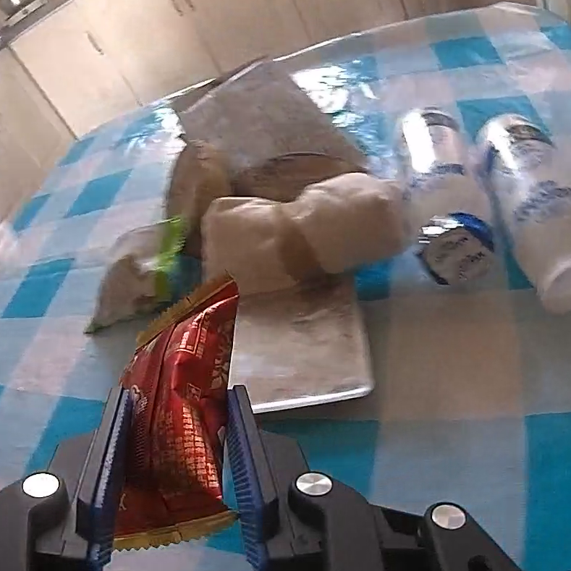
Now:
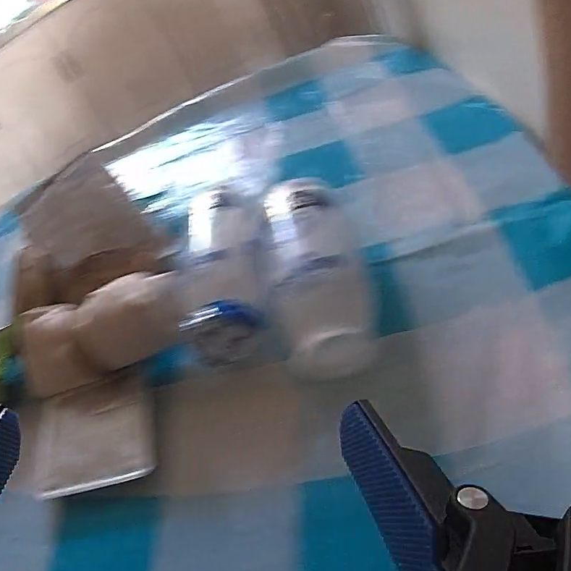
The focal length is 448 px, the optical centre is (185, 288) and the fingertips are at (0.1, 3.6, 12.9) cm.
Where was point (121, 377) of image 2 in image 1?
[326, 285]
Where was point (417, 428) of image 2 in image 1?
out of view
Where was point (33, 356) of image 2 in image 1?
[218, 250]
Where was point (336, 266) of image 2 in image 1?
out of view
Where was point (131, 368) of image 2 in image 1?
[344, 275]
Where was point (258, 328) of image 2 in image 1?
[490, 250]
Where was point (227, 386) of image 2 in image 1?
[444, 309]
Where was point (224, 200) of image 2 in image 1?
[441, 120]
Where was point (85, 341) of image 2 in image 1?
[301, 237]
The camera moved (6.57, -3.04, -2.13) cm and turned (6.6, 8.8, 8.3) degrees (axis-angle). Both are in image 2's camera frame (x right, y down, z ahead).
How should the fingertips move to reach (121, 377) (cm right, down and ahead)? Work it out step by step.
Match in image 1: (326, 285)
Lens distortion: small
With the camera's turn undone = (326, 285) rotated by (-6.6, -8.8, -8.3) degrees = (256, 321)
Shift in x = 256 − 121 = 135 px
Pixels from centre = 256 − 185 = 71 px
Depth = (focal length × move right − pixels from centre × move ahead) / shift = (448 × 6.57 − 71 × (-2.13)) / 135 = (2943.36 − (-151.23)) / 135 = 3094.59 / 135 = 22.9 cm
Right of the camera = (x − centre x) × depth / focal length = (121 − 185) × 22.9 / 448 = -3.3 cm
Down from the camera = (y − centre y) × depth / focal length = (377 − 288) × 22.9 / 448 = 4.5 cm
Offset = (right, down, depth) − fingertips = (-3.3, 4.5, 22.9) − (0.1, 3.6, 12.9) = (-3.4, 0.9, 10.0) cm
If I closed now, would that point be between the fingertips? no
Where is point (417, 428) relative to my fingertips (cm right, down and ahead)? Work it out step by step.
Match in image 1: out of view, so can't triangulate
Depth ≈ 14.4 cm
Right of the camera ≈ 8.6 cm
Down from the camera ≈ 5.2 cm
Offset = (right, down, depth) − fingertips = (8.6, 5.2, 14.4) − (0.1, 3.6, 12.9) = (8.5, 1.6, 1.5) cm
If I closed now, would that point be between the fingertips? no
